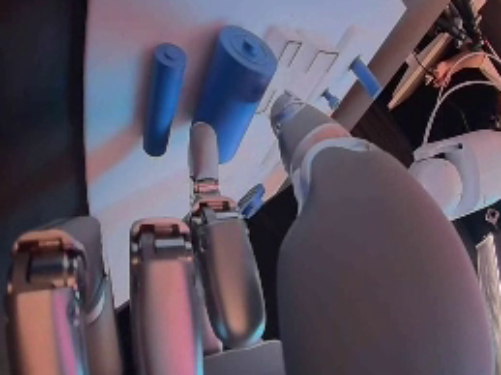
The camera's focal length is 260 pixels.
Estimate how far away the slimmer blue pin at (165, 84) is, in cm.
11.4
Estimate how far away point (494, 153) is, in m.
0.336
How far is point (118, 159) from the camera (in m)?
0.133
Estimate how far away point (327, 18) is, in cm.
18.7
